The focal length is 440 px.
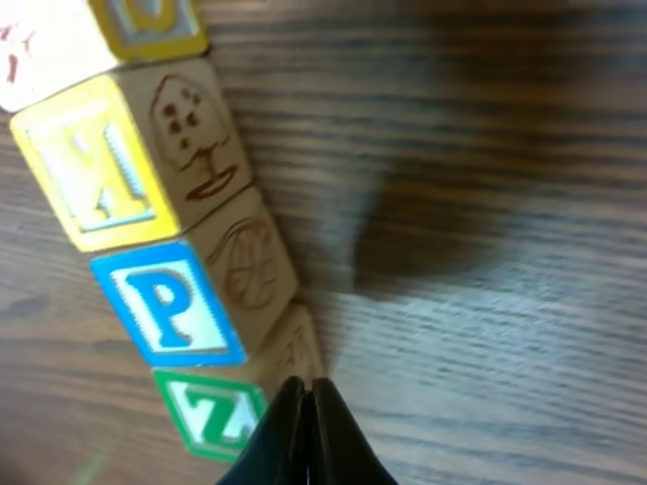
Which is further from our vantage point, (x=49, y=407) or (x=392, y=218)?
(x=49, y=407)

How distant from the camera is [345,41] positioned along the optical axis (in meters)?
0.083

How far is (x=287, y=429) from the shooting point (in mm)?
69

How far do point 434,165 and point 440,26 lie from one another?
0.025m

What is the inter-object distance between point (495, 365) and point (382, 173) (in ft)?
0.180

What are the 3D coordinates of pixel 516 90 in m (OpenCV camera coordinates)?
(0.034, -0.027, 0.078)

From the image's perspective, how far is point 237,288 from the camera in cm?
9.3

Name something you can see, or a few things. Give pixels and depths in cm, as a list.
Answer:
- desk [526, 271]: 9.3 cm
- green block [205, 410]: 10.8 cm

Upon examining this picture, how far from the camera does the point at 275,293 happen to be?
0.105m

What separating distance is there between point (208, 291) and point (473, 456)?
90 millimetres

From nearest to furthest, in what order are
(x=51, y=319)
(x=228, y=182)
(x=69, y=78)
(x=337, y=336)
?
(x=69, y=78), (x=228, y=182), (x=337, y=336), (x=51, y=319)

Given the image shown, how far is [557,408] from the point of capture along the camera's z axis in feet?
0.350

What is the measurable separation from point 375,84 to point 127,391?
0.150 meters

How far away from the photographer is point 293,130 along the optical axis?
96 millimetres

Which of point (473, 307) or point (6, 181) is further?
point (6, 181)

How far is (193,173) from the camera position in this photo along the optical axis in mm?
84

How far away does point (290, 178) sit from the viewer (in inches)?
3.99

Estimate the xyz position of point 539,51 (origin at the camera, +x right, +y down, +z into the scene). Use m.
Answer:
(0.036, -0.032, 0.075)
